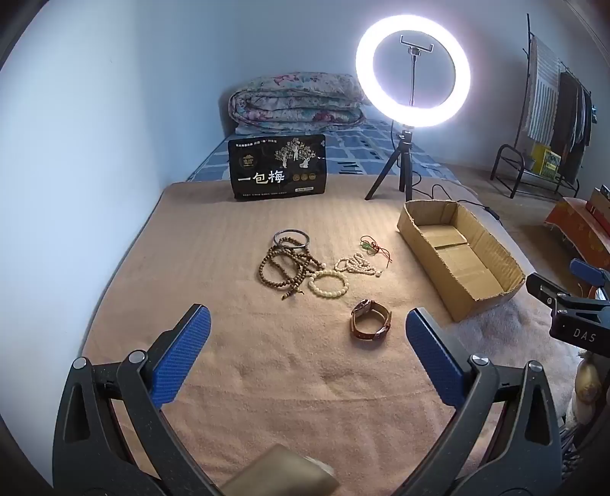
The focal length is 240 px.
(1) To push the box seen at (473, 272) off the nearer of the photo's left and right edges, which side of it do I poke, right or left?
Solution: Left.
(2) Moving your eyes upward from the bottom of the picture, which do you hit first: the black tripod seen at (403, 150) or the brown-strapped watch seen at (367, 305)?
Solution: The brown-strapped watch.
(3) With the camera held level facing south, which way from centre lies the black tripod seen at (403, 150), east or west?
Solution: West.
(4) Which half of the photo could be discarded by mistake without losing the box seen at (473, 272), right or left?
Solution: Left.
